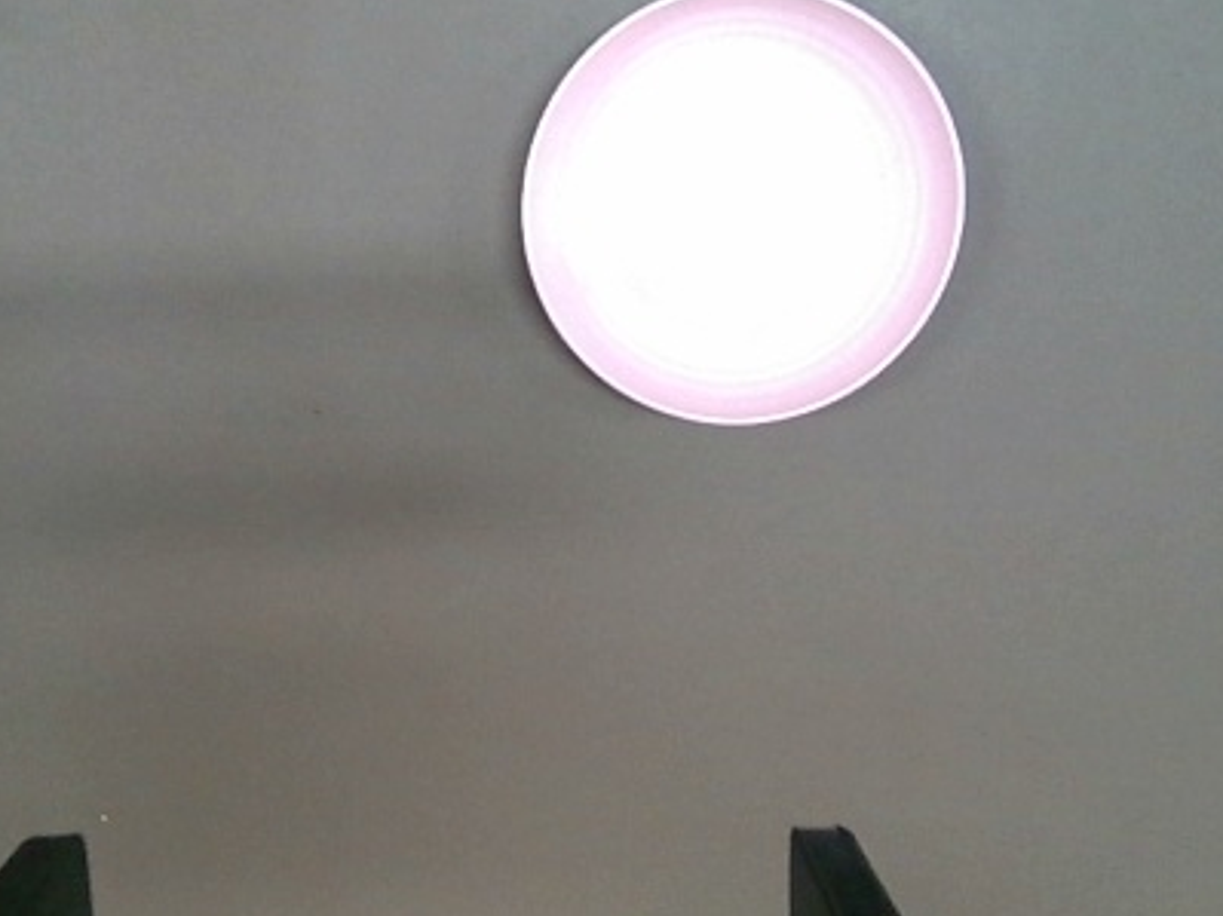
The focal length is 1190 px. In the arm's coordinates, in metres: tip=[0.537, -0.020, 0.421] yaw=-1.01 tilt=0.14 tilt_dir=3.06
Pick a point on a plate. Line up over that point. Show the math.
Plate: at (740, 212)
Spot straight below the gripper: (559, 346)
Error right in the picture: about 0.083 m
Error up in the picture: about 0.063 m
Picture right, in the arm's axes = (cos(yaw), sin(yaw)) = (cos(-1.01), sin(-1.01)) = (0.532, -0.847)
Picture up, in the arm's axes = (-sin(yaw), cos(yaw)) = (0.847, 0.532)
Move = error right * picture right + error up * picture up = 0.083 * (0.532, -0.847) + 0.063 * (0.847, 0.532) = (0.098, -0.037) m
New position = tip + move = (0.537, -0.020) + (0.098, -0.037) = (0.635, -0.057) m
Length of the move = sqrt(0.098^2 + (-0.037)^2) = 0.105 m
Lined up already (within 0.02 m)? 0.105 >= 0.02, so no
